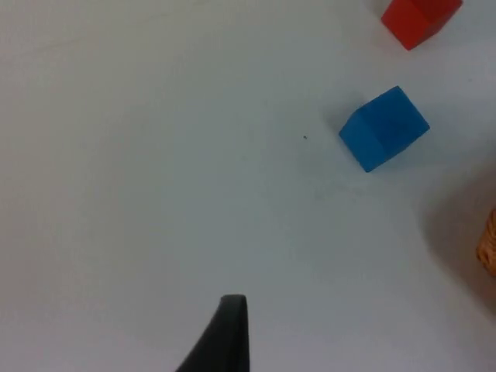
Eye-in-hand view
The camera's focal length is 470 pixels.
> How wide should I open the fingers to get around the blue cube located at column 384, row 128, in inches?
2.7
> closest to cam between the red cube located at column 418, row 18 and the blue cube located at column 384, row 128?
blue cube
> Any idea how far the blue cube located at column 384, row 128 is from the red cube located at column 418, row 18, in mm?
143
